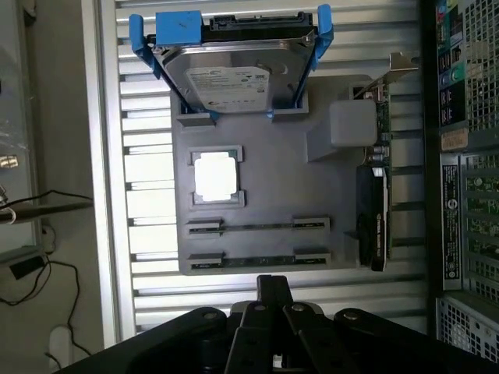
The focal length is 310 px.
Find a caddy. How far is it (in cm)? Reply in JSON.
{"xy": [178, 30], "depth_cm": 17.3}
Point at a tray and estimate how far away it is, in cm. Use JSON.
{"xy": [273, 192], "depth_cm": 32.7}
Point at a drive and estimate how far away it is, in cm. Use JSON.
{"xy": [233, 79], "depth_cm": 22.7}
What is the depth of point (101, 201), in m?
0.34
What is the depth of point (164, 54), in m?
0.19
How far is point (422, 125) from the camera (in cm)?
31.8
